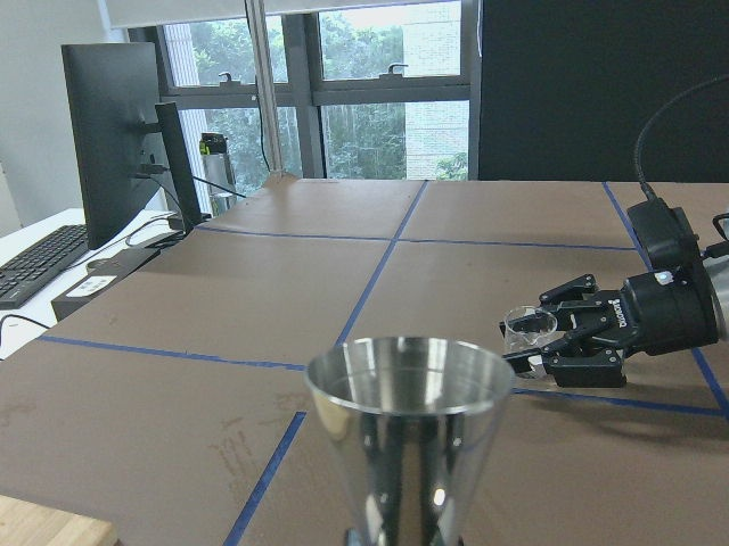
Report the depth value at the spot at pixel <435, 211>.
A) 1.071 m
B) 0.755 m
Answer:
A
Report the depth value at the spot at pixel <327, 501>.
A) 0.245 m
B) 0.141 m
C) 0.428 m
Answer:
C
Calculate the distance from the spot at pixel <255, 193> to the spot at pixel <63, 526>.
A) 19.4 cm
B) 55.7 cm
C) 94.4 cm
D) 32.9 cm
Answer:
C
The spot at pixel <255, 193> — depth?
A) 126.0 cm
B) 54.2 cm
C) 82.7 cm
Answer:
A
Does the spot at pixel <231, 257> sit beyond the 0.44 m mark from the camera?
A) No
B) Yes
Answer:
B
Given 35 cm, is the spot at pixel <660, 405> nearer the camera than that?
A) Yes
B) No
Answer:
B
